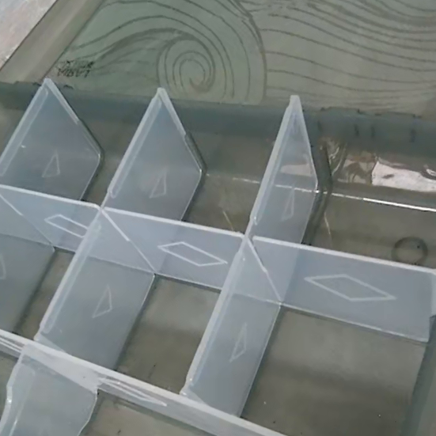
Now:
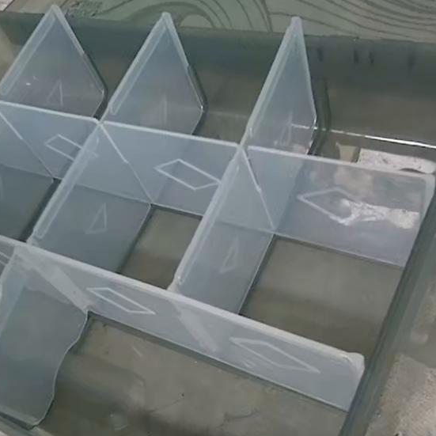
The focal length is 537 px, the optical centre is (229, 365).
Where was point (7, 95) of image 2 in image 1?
[5, 172]
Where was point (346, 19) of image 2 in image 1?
[341, 71]
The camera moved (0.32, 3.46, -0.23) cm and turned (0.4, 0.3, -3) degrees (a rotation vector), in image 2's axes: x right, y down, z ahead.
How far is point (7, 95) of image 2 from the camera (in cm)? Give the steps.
In image 1: (5, 172)
Lens distortion: small, but non-square pixels can throw off triangulation
Depth ≈ 27.2 cm
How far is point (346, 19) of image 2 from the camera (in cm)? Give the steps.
In image 1: (341, 71)
Lens distortion: small, but non-square pixels can throw off triangulation
Depth ≈ 29.8 cm
